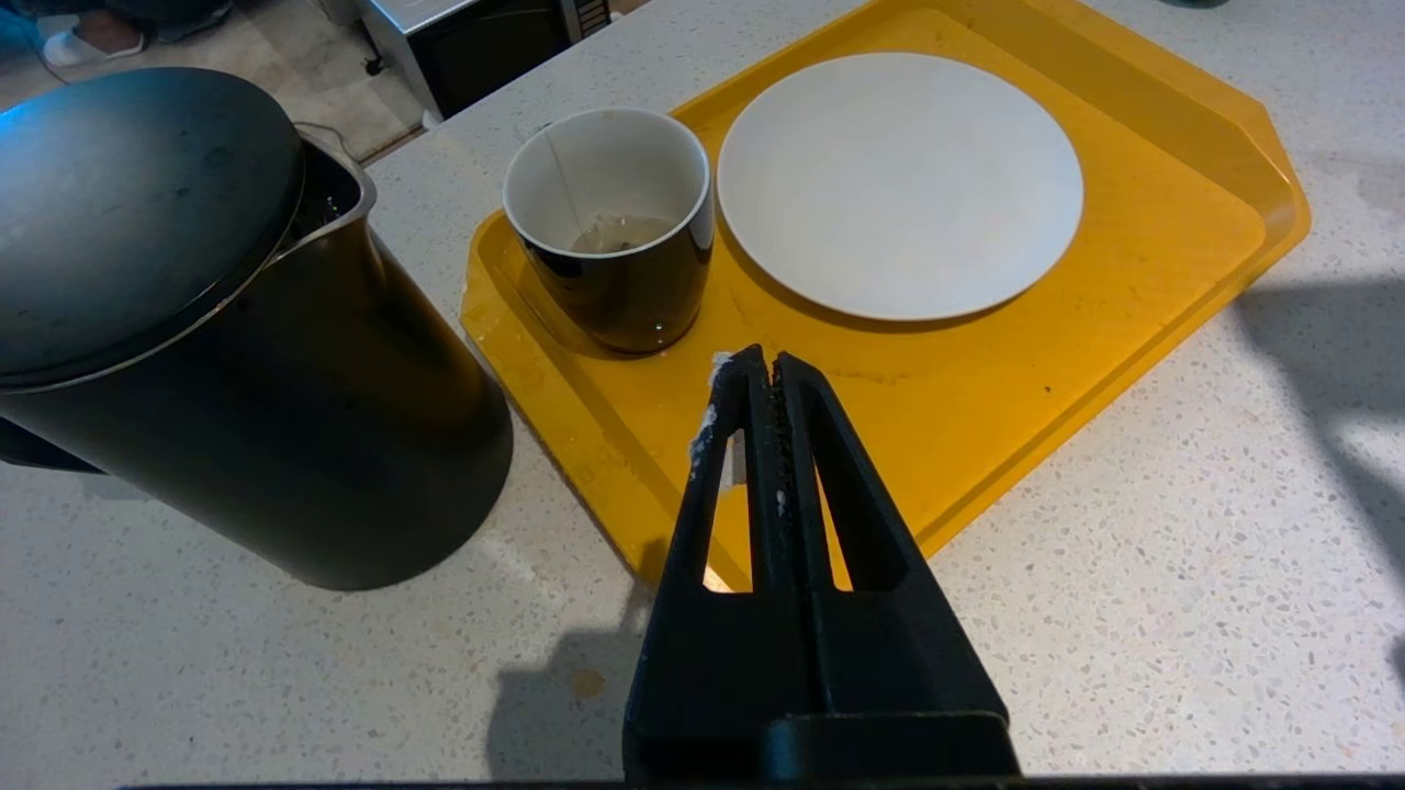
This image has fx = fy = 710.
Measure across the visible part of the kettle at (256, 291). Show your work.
Real span ≈ 17.2 cm
Endpoints: (256, 87), (256, 552)
Apparent span = 552 − 87 = 465 px
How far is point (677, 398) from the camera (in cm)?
36.4
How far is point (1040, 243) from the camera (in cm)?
38.2
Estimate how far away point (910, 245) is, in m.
0.391
